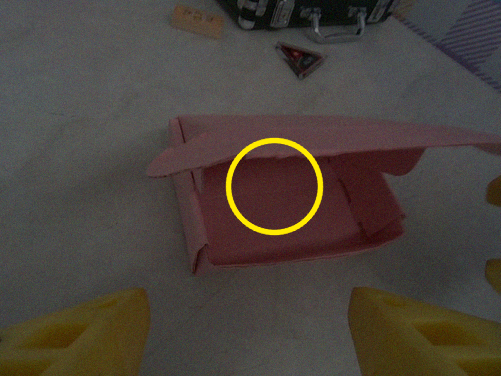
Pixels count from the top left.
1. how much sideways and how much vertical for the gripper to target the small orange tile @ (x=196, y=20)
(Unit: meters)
0.058 meters left and 0.093 meters up.
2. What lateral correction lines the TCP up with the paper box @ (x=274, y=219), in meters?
0.021 meters right.
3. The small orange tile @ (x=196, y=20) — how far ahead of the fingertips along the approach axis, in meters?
0.344 meters.
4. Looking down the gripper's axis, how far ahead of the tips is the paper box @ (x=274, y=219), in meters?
0.136 meters.
